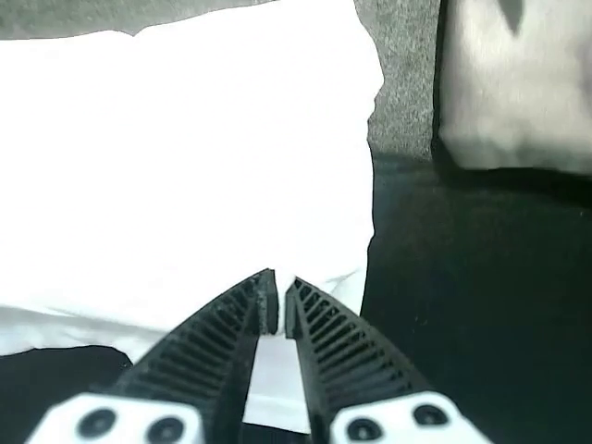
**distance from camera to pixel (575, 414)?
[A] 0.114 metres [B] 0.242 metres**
[B] 0.242 metres

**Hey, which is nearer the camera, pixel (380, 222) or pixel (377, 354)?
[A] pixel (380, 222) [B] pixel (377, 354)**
[B] pixel (377, 354)

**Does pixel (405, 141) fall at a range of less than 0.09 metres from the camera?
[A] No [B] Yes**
[A] No

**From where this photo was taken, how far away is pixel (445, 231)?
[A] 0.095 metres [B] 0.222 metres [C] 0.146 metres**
[B] 0.222 metres

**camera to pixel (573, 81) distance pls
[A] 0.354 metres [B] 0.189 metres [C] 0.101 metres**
[B] 0.189 metres

